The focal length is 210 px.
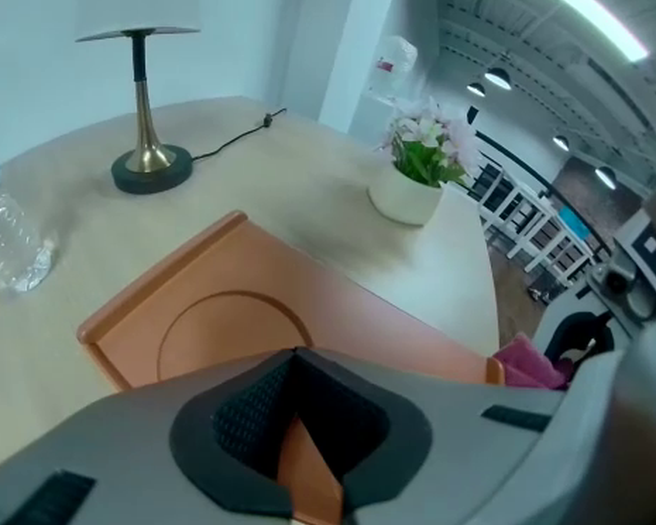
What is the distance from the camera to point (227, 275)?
12.5 cm

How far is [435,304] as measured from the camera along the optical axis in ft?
0.91

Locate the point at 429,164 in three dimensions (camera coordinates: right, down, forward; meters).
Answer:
(0.158, -0.145, 0.296)

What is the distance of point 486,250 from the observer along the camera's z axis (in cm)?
43.6

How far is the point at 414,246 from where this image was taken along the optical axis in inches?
13.63

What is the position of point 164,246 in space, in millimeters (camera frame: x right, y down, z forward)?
(-180, -15, 193)

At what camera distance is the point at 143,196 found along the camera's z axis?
22.1 cm

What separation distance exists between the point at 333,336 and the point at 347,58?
4.179 feet

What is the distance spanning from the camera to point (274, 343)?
0.375ft

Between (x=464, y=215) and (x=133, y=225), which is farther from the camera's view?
(x=464, y=215)

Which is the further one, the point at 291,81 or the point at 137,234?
the point at 291,81

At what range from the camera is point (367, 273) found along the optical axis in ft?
0.89

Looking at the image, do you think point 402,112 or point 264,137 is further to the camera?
point 264,137

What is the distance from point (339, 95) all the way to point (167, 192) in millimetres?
1152

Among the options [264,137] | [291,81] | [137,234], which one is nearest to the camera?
[137,234]

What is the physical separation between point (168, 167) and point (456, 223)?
0.58 m

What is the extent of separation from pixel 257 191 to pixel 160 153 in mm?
165

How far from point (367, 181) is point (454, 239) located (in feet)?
0.72

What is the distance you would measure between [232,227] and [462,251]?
1.355ft

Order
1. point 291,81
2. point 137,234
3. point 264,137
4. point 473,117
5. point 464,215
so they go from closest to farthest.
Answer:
point 137,234, point 264,137, point 464,215, point 291,81, point 473,117

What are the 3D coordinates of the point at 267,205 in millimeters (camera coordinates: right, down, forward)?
(-87, -83, 292)

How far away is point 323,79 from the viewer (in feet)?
2.67

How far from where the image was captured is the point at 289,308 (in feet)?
0.41
